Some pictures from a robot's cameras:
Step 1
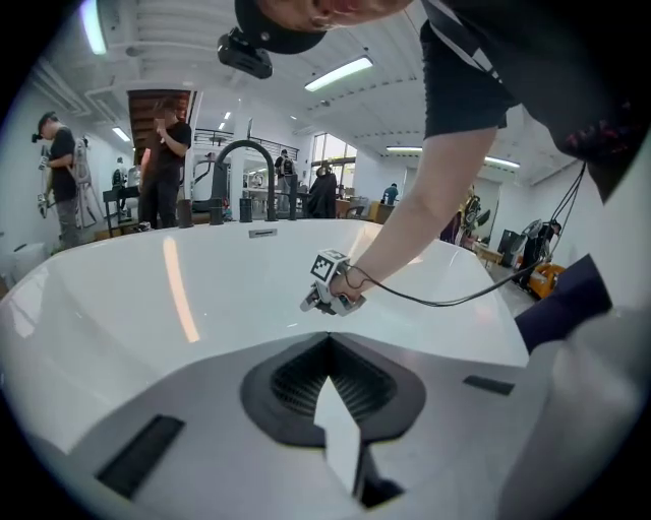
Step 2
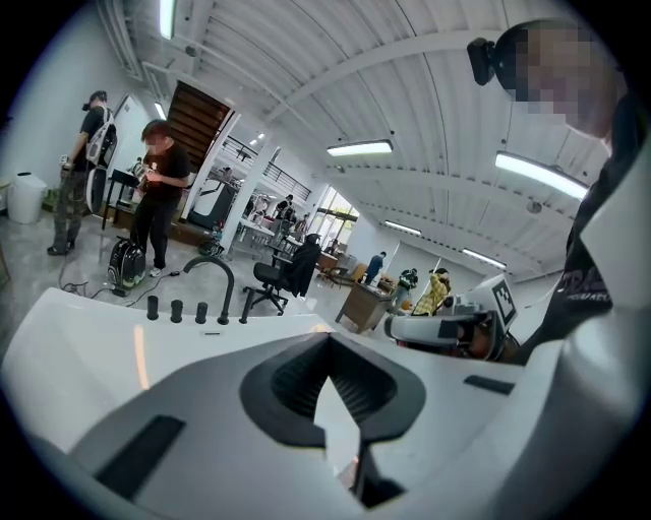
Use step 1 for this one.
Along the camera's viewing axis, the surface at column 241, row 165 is 224.6 cm out.
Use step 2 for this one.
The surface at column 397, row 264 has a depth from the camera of 468.9 cm.
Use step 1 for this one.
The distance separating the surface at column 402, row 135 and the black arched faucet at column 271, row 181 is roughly 432.5 cm.
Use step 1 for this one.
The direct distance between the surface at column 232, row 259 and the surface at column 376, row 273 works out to 42.4 cm.
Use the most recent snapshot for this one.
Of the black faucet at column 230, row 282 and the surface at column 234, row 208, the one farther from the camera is the surface at column 234, row 208.
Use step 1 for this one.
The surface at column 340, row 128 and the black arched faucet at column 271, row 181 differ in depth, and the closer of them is the black arched faucet at column 271, row 181.
